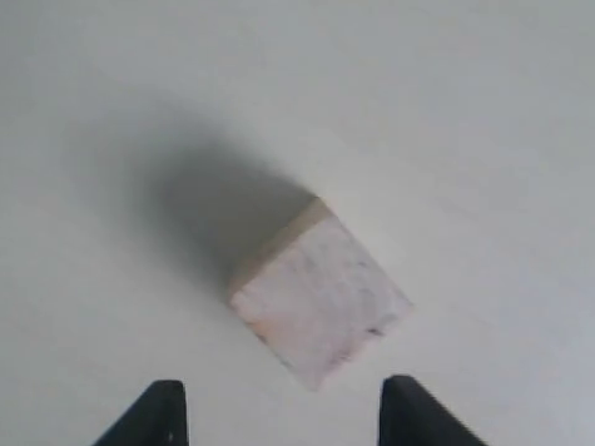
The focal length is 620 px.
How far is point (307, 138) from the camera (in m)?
0.20
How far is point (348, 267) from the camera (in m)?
0.17
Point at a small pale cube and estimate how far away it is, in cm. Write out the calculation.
Pixel: (312, 295)
Endpoints: (265, 342), (366, 251)
Apparent span = √((366 − 265)² + (342 − 251)²) = 136 px
Actual span ≈ 3.9 cm
Depth = focal length × actual span / apparent span = 620 × 3.9 / 136 = 17.8 cm
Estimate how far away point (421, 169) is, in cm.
20.4
